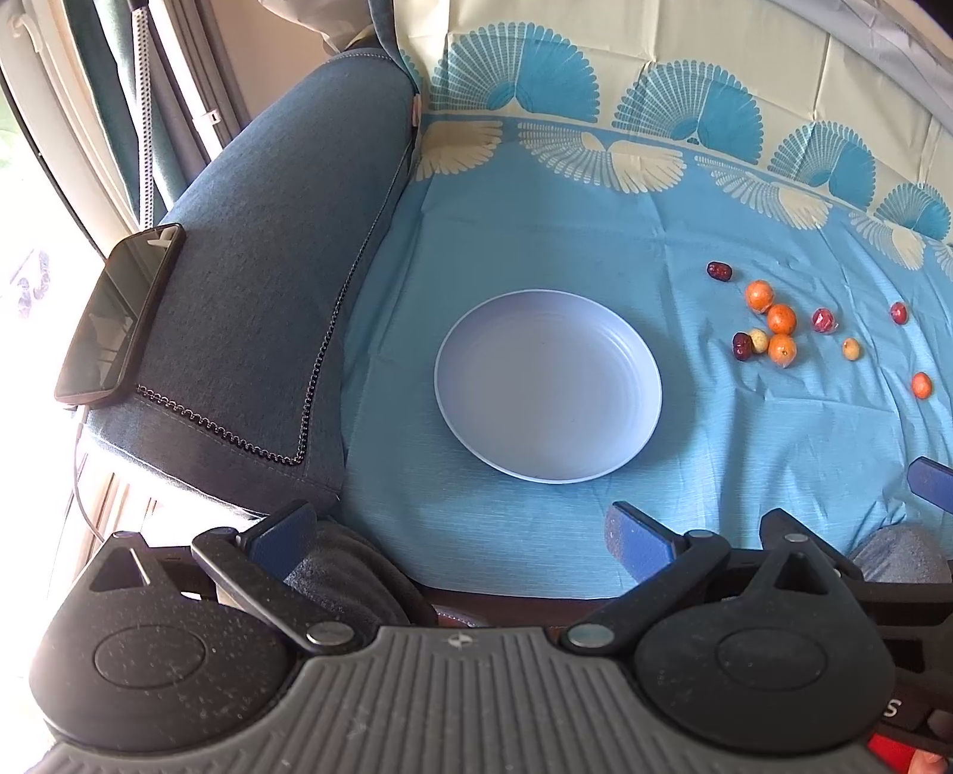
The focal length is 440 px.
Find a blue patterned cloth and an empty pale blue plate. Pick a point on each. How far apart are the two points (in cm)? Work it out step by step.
Blue patterned cloth: at (536, 239), depth ≈ 49.4 cm
Empty pale blue plate: at (548, 387), depth ≈ 38.3 cm
Offset across the image ≈ 17.8 cm
Depth offset = 49.4 - 38.3 = 11.1 cm
Distance = sqrt(offset across the image^2 + depth offset^2) = sqrt(17.8^2 + 11.1^2) = 21.0 cm
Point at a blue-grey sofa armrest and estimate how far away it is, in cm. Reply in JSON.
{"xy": [257, 250], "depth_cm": 30.2}
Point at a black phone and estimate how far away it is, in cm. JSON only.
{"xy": [117, 313], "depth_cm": 23.8}
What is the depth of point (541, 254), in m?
0.48
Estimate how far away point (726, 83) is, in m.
0.47
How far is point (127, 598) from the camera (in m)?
0.06
